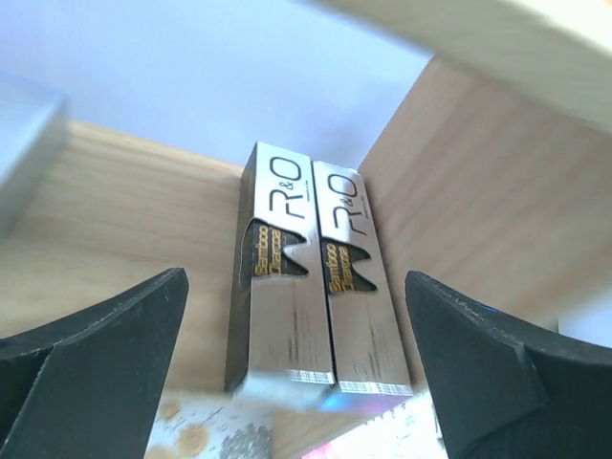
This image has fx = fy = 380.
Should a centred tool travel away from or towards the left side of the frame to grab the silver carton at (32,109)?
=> towards
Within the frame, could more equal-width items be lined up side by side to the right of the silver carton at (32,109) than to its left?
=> yes
